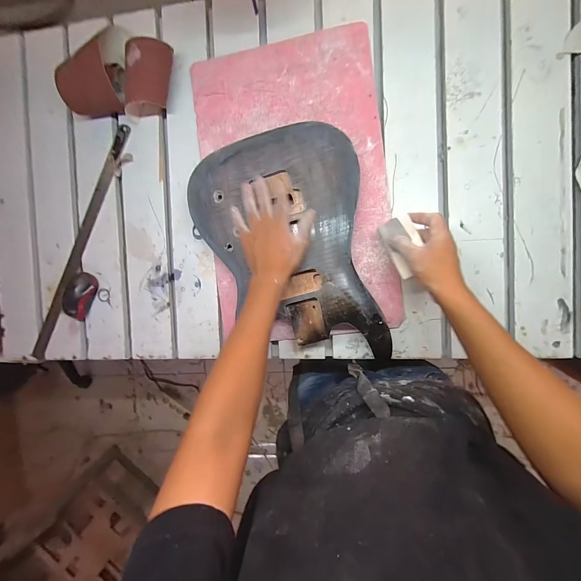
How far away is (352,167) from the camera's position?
480 mm

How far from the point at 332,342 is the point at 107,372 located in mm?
1484

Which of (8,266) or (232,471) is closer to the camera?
(232,471)

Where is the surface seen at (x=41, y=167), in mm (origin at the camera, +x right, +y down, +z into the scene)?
(-529, -261, 610)

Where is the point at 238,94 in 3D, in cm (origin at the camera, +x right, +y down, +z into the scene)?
(-9.8, -36.6, 53.6)

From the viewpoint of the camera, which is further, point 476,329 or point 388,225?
point 388,225

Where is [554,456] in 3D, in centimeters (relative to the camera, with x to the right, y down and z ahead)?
(26.3, 16.5, 28.7)

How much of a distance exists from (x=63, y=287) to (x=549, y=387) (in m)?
0.81

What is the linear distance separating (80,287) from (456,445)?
68.7 cm

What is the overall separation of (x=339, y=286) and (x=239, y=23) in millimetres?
533

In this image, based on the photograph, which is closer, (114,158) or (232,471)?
(232,471)

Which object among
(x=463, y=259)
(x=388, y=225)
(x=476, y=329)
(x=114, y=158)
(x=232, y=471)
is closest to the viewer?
(x=232, y=471)

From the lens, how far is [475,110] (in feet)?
1.62

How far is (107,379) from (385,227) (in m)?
1.69

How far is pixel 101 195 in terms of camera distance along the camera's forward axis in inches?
23.36

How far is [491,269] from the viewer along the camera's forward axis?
49.8cm

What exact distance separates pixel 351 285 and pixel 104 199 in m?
0.53

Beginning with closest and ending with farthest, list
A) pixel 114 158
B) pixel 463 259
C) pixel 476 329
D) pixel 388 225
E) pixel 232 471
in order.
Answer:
pixel 232 471
pixel 476 329
pixel 388 225
pixel 463 259
pixel 114 158

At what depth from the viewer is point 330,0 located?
0.52 m

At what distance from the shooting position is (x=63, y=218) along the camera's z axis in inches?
23.69

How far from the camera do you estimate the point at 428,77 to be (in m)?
0.50

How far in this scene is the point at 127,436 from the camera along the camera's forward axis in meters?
1.47

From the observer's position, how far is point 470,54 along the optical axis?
491 mm
